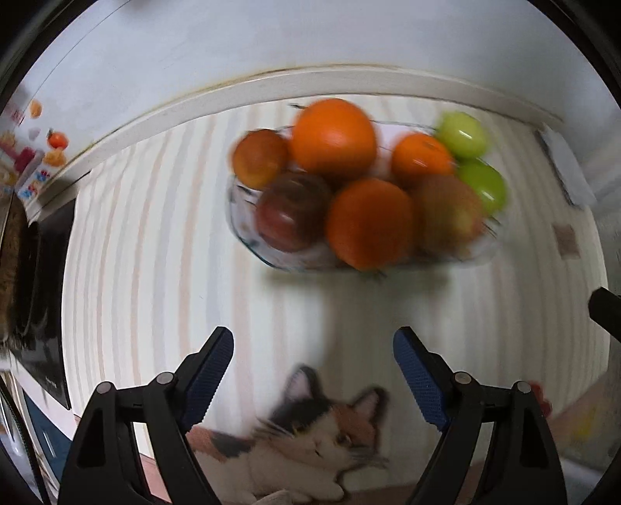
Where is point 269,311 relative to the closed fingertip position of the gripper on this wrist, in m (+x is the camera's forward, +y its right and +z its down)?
(0.074, -0.038, 0.007)

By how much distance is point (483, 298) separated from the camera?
0.627ft

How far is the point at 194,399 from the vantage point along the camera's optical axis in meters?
0.066

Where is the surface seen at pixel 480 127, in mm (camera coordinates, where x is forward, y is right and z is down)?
(163, 165, -134)

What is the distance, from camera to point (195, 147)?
26.1cm

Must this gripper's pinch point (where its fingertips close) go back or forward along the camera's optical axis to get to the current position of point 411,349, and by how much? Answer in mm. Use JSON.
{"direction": "back", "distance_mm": 42}

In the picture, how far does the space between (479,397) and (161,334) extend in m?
0.264

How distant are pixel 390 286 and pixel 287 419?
152 mm

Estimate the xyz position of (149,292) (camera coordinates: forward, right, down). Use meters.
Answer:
(0.218, -0.181, 0.032)

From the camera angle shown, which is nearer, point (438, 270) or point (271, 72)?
point (438, 270)

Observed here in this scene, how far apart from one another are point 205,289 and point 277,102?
257 millimetres

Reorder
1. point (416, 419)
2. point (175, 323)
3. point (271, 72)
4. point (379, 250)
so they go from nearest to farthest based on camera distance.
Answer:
point (379, 250) → point (416, 419) → point (175, 323) → point (271, 72)

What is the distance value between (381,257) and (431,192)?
0.203ft

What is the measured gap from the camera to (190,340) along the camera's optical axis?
0.203 metres

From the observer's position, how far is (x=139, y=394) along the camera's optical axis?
5.8 centimetres

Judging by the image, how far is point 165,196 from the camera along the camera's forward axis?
24.6 centimetres

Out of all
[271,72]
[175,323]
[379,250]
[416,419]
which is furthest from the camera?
[271,72]

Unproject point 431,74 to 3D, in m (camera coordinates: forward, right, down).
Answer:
(0.222, 0.165, -0.263)

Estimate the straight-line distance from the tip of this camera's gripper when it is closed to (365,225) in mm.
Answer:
68

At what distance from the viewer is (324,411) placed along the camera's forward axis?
0.180 m

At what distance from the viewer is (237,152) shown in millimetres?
177

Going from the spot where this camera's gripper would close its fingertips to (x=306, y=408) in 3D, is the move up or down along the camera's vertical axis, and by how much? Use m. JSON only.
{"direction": "down", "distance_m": 0.092}

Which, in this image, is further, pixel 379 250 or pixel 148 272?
pixel 148 272

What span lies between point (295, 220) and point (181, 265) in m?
0.143

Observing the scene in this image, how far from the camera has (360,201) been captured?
0.143 meters

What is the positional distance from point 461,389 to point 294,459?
0.622ft

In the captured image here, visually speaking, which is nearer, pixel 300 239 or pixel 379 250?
pixel 379 250
